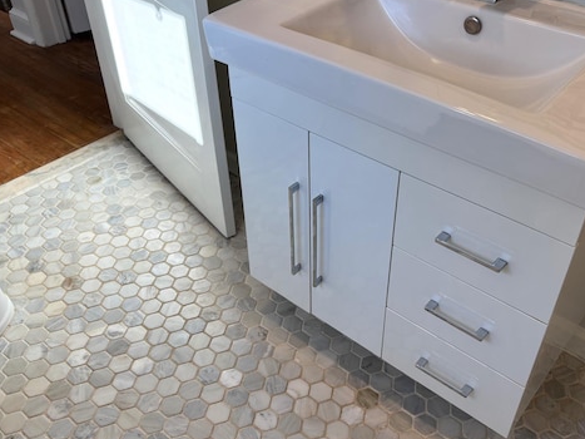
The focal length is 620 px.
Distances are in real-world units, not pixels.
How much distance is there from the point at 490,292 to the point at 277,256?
56cm

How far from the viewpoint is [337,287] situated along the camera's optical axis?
4.36ft

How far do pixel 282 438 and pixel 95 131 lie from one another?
1456 mm

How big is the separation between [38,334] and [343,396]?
0.80m

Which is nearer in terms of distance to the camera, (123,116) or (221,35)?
(221,35)

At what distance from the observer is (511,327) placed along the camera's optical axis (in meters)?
1.02

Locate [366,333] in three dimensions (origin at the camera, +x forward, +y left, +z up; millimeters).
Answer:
(1338, -161, -247)

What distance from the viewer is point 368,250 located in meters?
1.19

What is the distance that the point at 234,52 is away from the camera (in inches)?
42.9

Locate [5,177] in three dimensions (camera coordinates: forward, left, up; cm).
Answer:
(214, 97, 14)

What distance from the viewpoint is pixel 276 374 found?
4.90ft

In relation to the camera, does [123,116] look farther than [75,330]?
Yes

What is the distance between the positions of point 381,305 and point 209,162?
69 cm

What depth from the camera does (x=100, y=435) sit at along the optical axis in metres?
1.39

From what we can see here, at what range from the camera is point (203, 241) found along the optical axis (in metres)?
1.86

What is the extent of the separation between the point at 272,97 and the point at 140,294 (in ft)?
2.62

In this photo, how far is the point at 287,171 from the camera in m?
1.24

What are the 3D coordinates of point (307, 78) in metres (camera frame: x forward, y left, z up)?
(1.00, -0.02, 0.23)

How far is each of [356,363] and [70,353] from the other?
2.32 ft

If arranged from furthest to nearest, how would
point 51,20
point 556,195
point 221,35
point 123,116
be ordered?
point 51,20 > point 123,116 > point 221,35 > point 556,195

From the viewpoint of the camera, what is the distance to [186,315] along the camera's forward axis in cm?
164

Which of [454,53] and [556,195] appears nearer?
[556,195]

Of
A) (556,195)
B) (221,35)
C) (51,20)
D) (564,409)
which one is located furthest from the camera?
(51,20)
